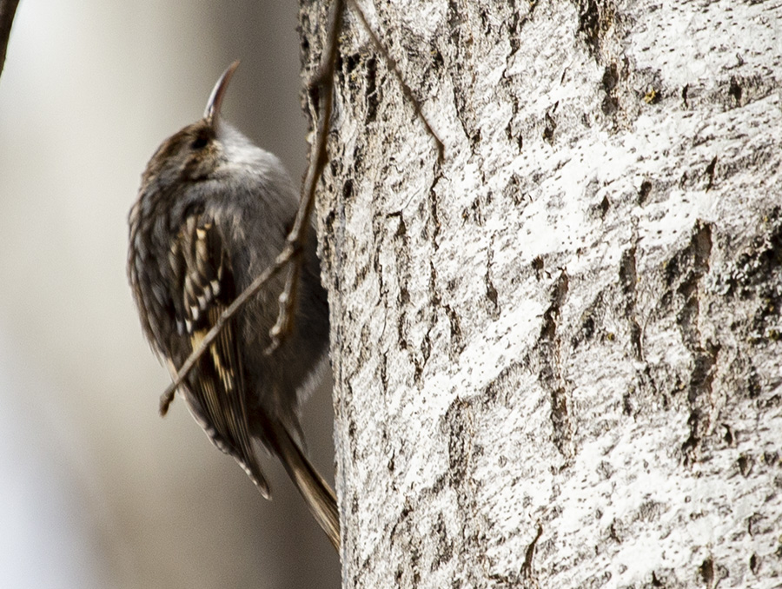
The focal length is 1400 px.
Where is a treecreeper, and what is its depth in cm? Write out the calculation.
Location: (204, 274)
Edge pixels: (187, 128), (336, 545)
Apparent size = sqrt((336 - 187)**2 + (545 - 128)**2) = 443 px
True size ~ 9.9 cm
Depth = focal length * true size / apparent size = 1400 * 9.9 / 443 = 31.3 cm
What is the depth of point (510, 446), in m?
0.195
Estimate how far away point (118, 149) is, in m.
0.430
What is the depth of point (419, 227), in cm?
20.9
